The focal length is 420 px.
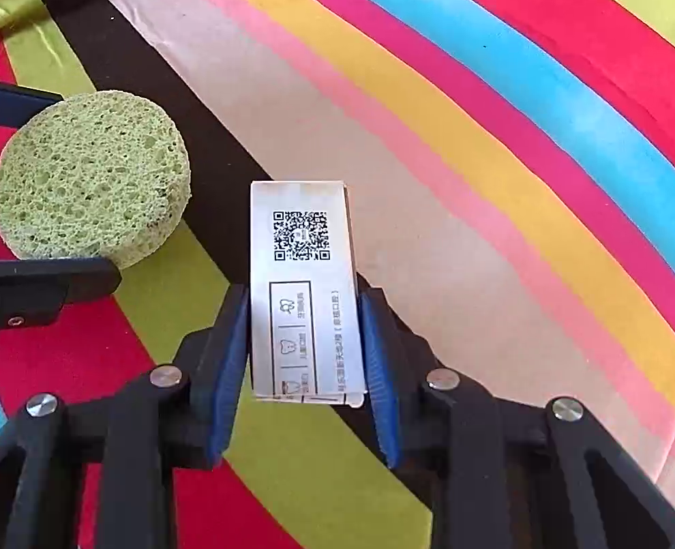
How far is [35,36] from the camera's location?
0.642ft

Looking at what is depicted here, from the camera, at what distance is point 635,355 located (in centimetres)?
18.4

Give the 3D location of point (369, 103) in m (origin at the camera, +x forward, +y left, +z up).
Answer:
(0.220, -0.019, 0.095)

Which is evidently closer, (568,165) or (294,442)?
(294,442)

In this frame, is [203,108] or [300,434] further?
[203,108]

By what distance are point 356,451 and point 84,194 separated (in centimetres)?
13.0

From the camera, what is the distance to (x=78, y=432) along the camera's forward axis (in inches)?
2.71

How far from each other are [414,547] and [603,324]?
142 millimetres

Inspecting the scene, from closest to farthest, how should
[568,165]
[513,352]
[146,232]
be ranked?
1. [146,232]
2. [513,352]
3. [568,165]

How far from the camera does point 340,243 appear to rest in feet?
0.40

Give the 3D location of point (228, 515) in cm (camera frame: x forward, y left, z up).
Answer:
(12.6, 3.5, -8.6)

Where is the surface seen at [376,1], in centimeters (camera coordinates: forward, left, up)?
(27.3, -3.4, 20.8)

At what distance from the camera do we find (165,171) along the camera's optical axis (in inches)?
5.04

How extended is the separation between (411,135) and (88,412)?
0.653 ft

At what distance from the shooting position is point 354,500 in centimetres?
13.7

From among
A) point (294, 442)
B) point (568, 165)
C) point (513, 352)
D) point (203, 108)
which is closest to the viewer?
point (294, 442)

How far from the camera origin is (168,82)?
199 millimetres

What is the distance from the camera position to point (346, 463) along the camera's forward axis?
0.14 m

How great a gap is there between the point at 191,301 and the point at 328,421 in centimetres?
6.9

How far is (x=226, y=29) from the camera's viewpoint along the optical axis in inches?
8.93

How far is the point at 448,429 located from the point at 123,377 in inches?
4.64

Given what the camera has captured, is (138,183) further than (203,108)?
No

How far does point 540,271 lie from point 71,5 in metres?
0.34
